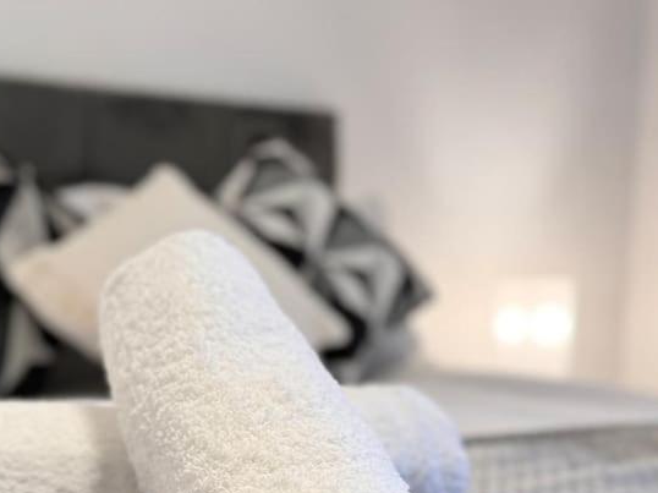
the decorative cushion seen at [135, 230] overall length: 1.4 ft
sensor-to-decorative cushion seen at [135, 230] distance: 6.7 ft
